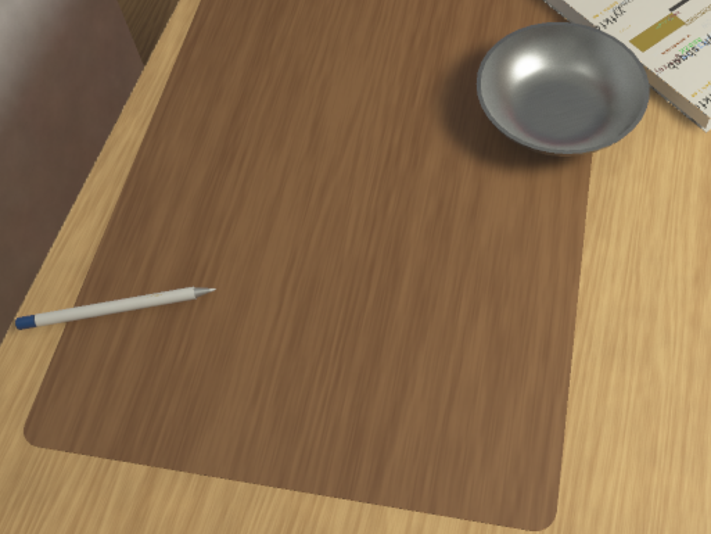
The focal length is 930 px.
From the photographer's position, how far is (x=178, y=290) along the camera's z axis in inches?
23.74

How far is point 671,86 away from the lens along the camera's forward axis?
0.643 metres

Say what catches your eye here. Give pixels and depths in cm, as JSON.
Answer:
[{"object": "pen", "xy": [110, 307], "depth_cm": 60.1}, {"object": "bowl", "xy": [563, 89], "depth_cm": 66.4}]

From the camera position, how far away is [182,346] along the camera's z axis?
1.941ft

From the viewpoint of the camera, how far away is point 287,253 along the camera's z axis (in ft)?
2.031

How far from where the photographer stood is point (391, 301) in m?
0.594

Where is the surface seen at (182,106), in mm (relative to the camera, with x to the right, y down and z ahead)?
(-127, -118, 690)

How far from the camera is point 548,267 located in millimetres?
597

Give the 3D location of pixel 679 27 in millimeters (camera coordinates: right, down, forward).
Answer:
(240, -178, 670)

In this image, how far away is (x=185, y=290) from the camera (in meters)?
0.602

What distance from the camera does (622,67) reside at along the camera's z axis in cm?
64.9
